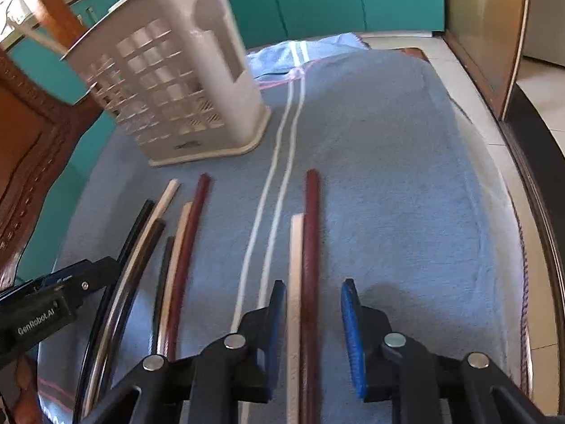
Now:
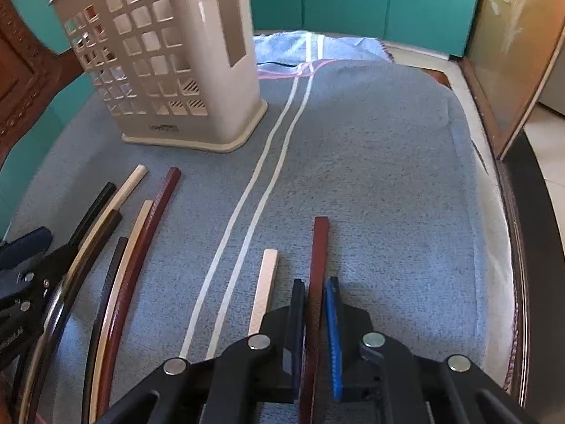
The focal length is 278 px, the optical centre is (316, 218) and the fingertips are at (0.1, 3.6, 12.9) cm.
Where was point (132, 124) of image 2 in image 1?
[157, 149]
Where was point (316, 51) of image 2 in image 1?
[302, 56]
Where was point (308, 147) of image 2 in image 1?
[313, 132]
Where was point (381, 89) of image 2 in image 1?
[364, 73]
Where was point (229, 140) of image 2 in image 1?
[246, 143]
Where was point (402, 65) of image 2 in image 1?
[379, 50]
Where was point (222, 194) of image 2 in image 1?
[249, 186]
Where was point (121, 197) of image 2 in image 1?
[161, 207]
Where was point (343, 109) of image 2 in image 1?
[335, 94]
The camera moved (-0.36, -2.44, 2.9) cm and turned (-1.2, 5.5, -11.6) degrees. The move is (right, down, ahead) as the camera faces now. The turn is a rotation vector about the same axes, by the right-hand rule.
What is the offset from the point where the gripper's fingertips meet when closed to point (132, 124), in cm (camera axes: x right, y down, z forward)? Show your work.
Same point in image 1: (157, 149)
Lens distortion: too large to triangulate
Estimated depth ≈ 18.3 cm
Right of the camera ≈ -15.2 cm
Down from the camera ≈ -7.8 cm
Offset = (right, down, depth) − fingertips = (-15.2, -7.8, 18.3) − (0.1, 3.6, 12.9) = (-15.3, -11.4, 5.4) cm
If I closed now, would that point be between the fingertips? no
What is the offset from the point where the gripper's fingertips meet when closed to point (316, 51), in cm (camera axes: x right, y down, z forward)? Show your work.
Same point in image 1: (302, 56)
Lens distortion: too large to triangulate
Estimated depth ≈ 23.2 cm
Right of the camera ≈ 0.0 cm
Down from the camera ≈ -16.1 cm
Offset = (right, down, depth) − fingertips = (0.0, -16.1, 23.2) − (0.1, 3.6, 12.9) = (-0.1, -19.7, 10.3) cm
If I closed now, would that point be between the fingertips? no
